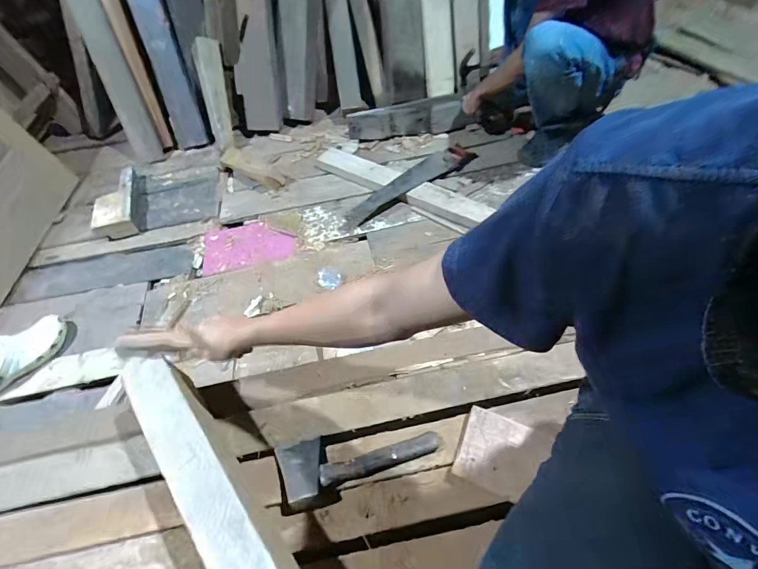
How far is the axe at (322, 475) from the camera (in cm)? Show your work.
Opposite edges: (280, 475), (440, 440)
Physical size ≈ 27.6 cm
Size in pixels = √((440 - 280)² + (475 - 440)²) = 164 px
Focal length ≈ 380 px
Depth = focal length · physical size / size in pixels = 380 · 27.6 / 164 = 64.0 cm
